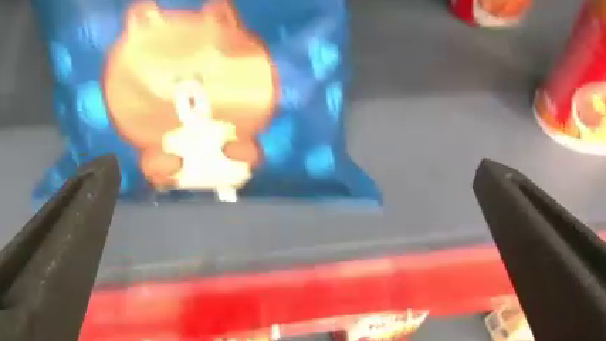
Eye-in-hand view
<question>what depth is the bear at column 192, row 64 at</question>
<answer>22.8 centimetres</answer>
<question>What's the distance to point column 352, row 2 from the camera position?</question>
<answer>44.7 centimetres</answer>
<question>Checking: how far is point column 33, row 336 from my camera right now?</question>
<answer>7.2 centimetres</answer>
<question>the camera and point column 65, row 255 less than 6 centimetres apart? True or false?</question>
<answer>false</answer>
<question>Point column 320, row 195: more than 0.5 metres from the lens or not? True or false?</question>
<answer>false</answer>
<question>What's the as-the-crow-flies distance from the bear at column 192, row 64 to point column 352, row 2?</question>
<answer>26.4 centimetres</answer>
